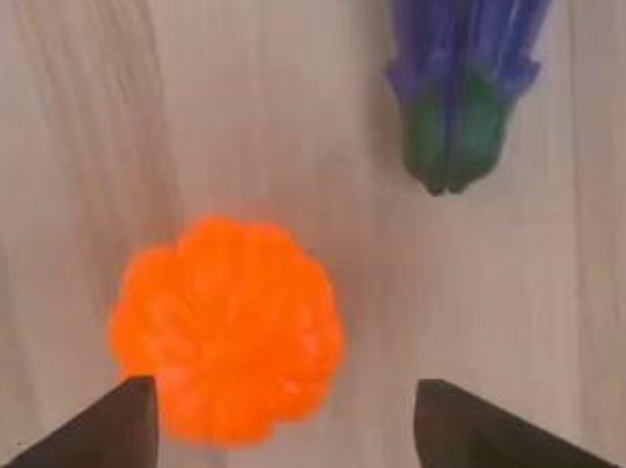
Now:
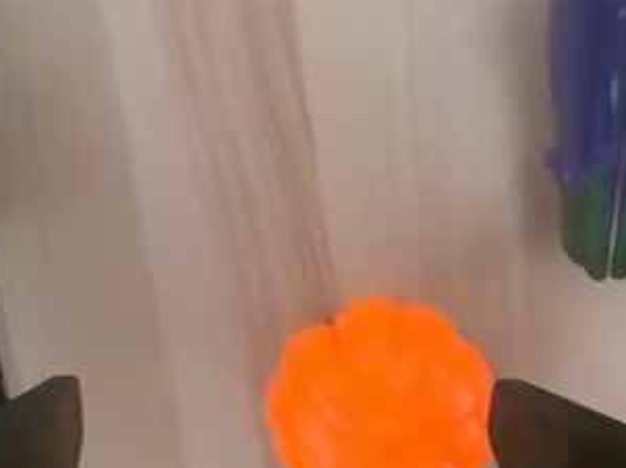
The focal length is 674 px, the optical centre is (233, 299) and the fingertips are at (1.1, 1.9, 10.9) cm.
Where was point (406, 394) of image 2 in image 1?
[247, 314]
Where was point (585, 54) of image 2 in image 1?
out of view
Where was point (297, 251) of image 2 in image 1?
[140, 169]
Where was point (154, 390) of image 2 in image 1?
out of view
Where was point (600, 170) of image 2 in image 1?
[433, 80]
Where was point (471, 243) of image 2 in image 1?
[317, 160]
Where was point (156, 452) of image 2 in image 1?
[1, 382]
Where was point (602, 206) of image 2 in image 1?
[436, 118]
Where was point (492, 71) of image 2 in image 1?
out of view
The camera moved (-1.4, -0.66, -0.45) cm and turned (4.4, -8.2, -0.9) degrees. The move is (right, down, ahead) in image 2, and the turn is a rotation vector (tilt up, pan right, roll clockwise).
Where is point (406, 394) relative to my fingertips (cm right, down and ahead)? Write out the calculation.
Same point in image 1: (247, 314)
Lens distortion: small
With the camera's turn undone = (247, 314) rotated by (-4.4, 8.2, 0.9) degrees = (344, 368)
Parallax in x = 344 - 406 = -62 px
Pixels from centre = 344 - 233 = 111 px
Depth = (focal length * move right - pixels from centre * move ahead) / parallax = (674 * (-1.4) - 111 * (-0.45)) / (-62) = (-943.6 - (-49.95)) / (-62) = -893.65 / (-62) = 14.4 cm
Right of the camera = (x - centre x) * depth / focal length = (406 - 233) * 14.4 / 674 = 3.7 cm
Down from the camera = (y - centre y) * depth / focal length = (394 - 299) * 14.4 / 674 = 2.0 cm
From the fingertips = (right, down, depth) - fingertips = (3.7, 2.0, 14.4) - (1.1, 1.9, 10.9) = (2.6, 0.1, 3.5) cm
Would the fingertips close on that exact spot? no
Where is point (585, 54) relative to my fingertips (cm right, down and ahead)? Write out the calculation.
Same point in image 1: out of view, so can't triangulate
Estimated depth ~ 12.8 cm
Right of the camera = (x - centre x) * depth / focal length = (585 - 233) * 12.8 / 674 = 6.7 cm
Down from the camera = (y - centre y) * depth / focal length = (54 - 299) * 12.8 / 674 = -4.7 cm
From the fingertips = (right, down, depth) - fingertips = (6.7, -4.7, 12.8) - (1.1, 1.9, 10.9) = (5.6, -6.6, 1.9) cm
Would the fingertips close on that exact spot? no
